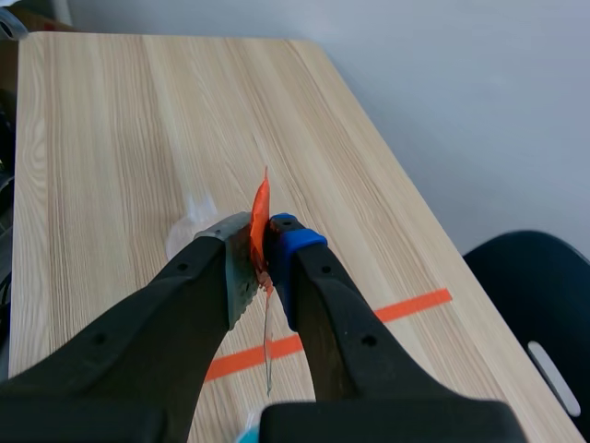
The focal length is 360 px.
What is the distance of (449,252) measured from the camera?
1.889ft

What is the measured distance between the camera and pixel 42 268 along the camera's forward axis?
1.355ft

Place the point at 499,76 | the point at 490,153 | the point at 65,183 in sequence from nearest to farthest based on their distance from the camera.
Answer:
the point at 65,183
the point at 499,76
the point at 490,153

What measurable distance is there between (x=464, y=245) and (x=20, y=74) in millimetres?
1254

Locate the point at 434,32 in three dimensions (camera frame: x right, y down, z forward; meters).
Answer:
(0.291, -0.405, 0.775)

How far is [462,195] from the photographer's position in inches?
42.45

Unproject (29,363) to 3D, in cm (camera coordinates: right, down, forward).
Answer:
(-27.3, 14.4, 35.7)

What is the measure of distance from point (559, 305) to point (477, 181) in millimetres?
555

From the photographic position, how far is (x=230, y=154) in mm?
586

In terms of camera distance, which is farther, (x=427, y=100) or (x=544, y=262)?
(x=427, y=100)

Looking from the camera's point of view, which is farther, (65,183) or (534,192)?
(534,192)

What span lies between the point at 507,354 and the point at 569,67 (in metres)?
0.632

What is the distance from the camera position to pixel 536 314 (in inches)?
22.09

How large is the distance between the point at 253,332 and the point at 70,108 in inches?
17.88

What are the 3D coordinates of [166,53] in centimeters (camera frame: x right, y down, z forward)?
(-26.2, -32.3, 69.8)

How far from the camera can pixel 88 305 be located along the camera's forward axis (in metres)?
0.402

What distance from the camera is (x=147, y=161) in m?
0.539

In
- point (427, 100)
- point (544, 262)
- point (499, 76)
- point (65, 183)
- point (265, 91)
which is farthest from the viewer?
point (427, 100)

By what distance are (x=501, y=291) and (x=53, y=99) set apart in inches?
31.06

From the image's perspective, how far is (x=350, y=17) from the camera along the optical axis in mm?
792

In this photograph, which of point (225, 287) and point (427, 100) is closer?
point (225, 287)

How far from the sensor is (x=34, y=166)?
0.487 metres

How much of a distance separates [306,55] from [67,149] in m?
0.533
